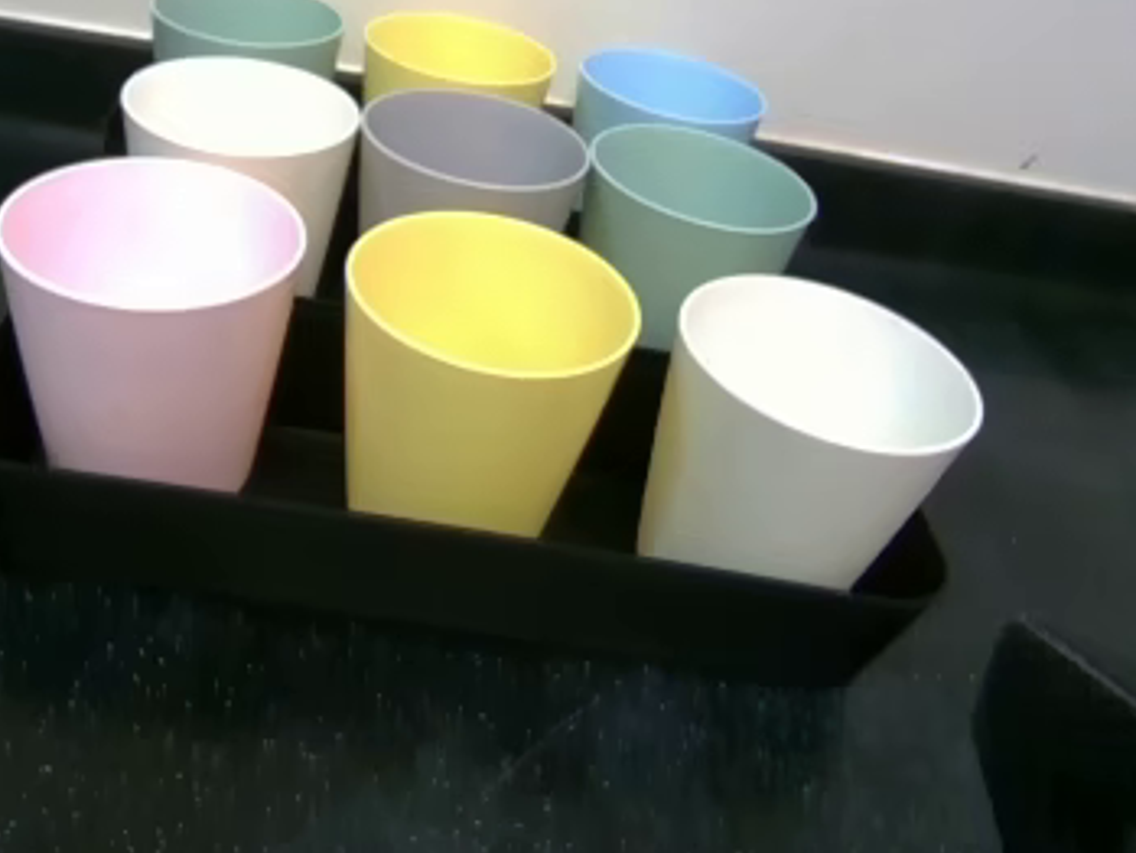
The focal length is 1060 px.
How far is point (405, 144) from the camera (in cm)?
39.1
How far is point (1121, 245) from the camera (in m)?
0.55
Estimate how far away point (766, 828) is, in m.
0.26
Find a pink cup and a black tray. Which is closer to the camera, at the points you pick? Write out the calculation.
Pink cup: pixel (151, 310), depth ≈ 24.8 cm
Black tray: pixel (447, 587), depth ≈ 28.3 cm
Depths: 24.8 < 28.3
Answer: pink cup
